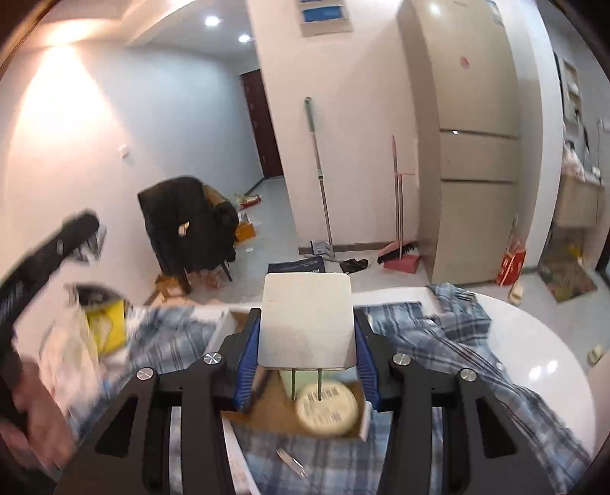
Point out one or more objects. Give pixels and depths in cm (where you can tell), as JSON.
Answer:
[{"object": "small metal clip", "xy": [292, 462]}, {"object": "round cream tin", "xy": [327, 407], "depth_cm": 22.2}, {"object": "cardboard box", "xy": [267, 407], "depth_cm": 27.0}, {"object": "plaid cloth", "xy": [439, 343], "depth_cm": 27.6}, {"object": "white plug adapter", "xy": [307, 324], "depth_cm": 10.9}, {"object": "round white table", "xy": [541, 362]}]

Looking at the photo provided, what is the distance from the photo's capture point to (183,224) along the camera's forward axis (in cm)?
133.2

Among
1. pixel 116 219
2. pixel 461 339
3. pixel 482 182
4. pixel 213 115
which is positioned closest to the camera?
pixel 461 339

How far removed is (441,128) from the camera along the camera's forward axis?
0.82 meters

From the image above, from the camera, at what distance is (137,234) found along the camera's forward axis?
1630 mm

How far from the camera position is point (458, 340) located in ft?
0.91

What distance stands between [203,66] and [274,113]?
7.358 ft

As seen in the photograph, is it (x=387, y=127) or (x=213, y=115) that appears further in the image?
(x=213, y=115)

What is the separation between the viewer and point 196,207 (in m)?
1.31

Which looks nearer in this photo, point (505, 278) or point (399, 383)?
point (399, 383)

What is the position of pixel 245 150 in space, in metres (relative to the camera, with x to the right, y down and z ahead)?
(-0.992, -1.766, 3.611)

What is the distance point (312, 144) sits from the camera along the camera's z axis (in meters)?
1.43

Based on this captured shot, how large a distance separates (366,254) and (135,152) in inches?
85.07

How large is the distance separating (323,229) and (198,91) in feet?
8.25

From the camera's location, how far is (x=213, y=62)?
2443 millimetres

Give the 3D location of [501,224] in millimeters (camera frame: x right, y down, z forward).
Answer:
(1124, -170, 974)

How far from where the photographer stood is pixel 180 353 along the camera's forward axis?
348 millimetres

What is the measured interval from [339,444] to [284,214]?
2.59 meters
